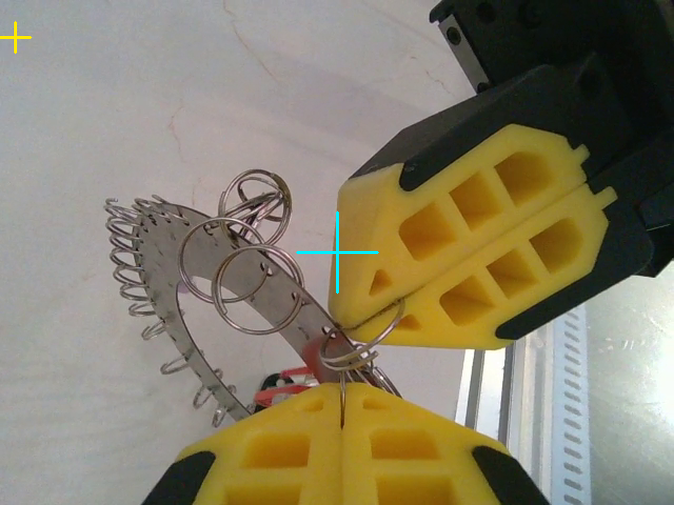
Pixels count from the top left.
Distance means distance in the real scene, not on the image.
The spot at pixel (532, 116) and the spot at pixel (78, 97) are 28.8 centimeters apart.
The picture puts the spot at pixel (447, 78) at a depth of 44.6 centimeters.
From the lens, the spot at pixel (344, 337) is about 10.2 centimeters away.
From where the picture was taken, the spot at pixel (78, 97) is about 26.8 centimeters away.
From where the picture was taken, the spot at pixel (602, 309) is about 39.9 centimeters away.
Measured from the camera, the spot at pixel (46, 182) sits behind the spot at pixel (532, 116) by 15.6 centimeters.
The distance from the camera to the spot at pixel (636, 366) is 38.7 centimeters.
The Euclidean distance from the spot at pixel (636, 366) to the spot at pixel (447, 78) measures 34.4 centimeters.
